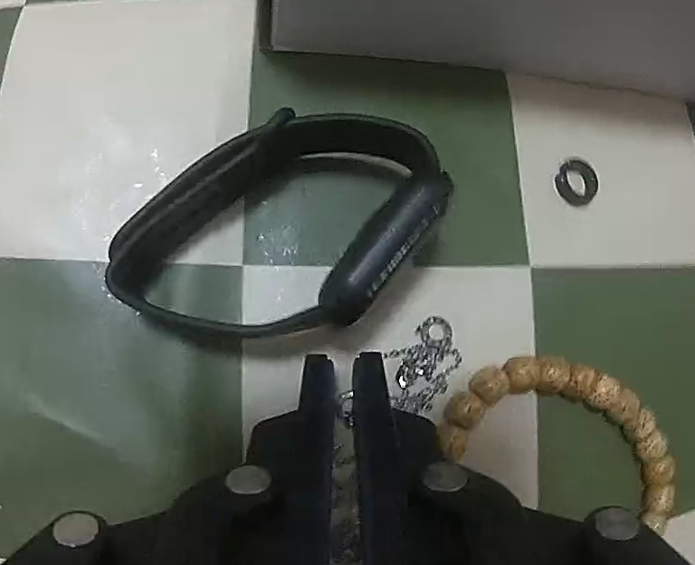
Along the viewing direction, how far away is pixel 298,230? Roughly is fine.
about 0.14 meters
Give the 3D distance separating pixel 480,537 and pixel 643,421. Roughly is fine.
about 0.10 meters
Pixel 420,205 is further than pixel 480,537 by how much? Roughly is fine.
about 0.04 meters
Find the depth of pixel 14,338. Roughly is fine.
about 0.12 meters
pixel 214,263 further than 0.084 meters from cam
yep
Give me the depth of pixel 302,89. Roughly is fine.
about 0.15 meters
